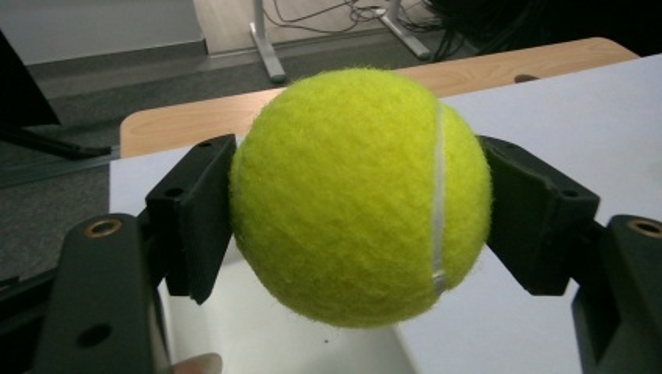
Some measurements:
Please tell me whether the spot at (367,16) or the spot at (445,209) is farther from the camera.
From the camera's viewpoint, the farther of the spot at (367,16) and the spot at (445,209) is the spot at (367,16).
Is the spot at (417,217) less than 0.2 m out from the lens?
yes
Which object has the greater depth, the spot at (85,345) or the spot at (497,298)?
Checking the spot at (85,345) against the spot at (497,298), the farther from the camera turns out to be the spot at (497,298).
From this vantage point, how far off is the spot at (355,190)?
In this image, the depth of the spot at (355,190) is roughly 0.070 m.
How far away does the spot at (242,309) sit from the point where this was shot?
As far as I can tell, the spot at (242,309) is 0.245 m from the camera.
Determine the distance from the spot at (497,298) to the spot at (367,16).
Straight-line distance, the spot at (497,298) to the spot at (367,16): 2.119 m.
